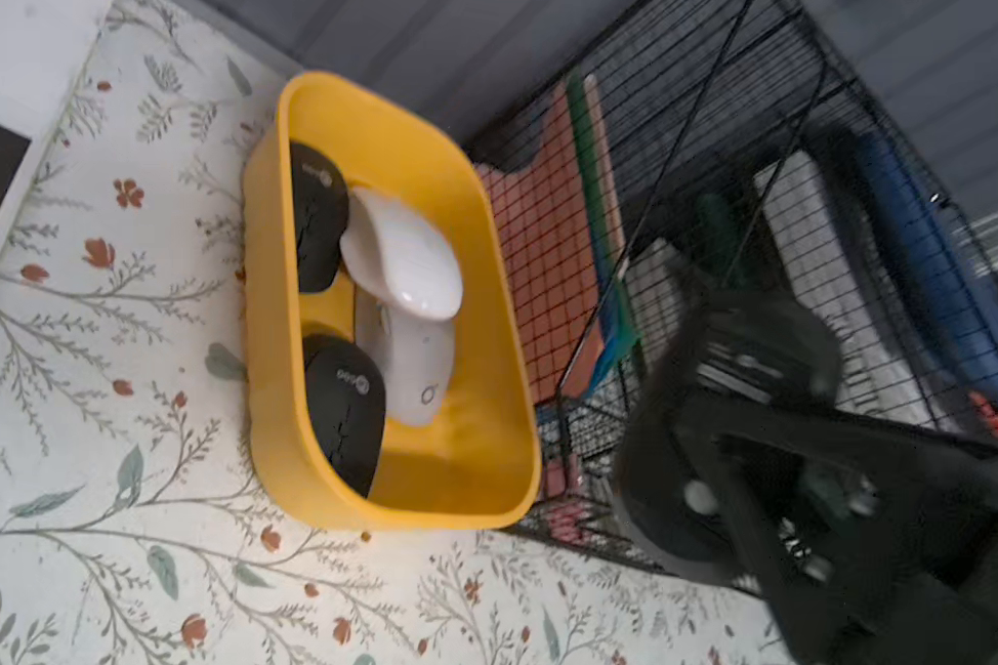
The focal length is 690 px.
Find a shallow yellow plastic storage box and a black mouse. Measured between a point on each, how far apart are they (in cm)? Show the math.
Shallow yellow plastic storage box: at (458, 467), depth ≈ 40.9 cm
Black mouse: at (322, 207), depth ≈ 39.8 cm
Difference across the image ≈ 16.4 cm
Depth difference = 40.9 - 39.8 = 1.1 cm
Distance = √(difference across the image² + depth difference²) = √(16.4² + 1.1²) = 16.4 cm
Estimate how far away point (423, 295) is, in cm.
37.9
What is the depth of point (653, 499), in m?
0.230
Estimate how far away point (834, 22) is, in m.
0.506
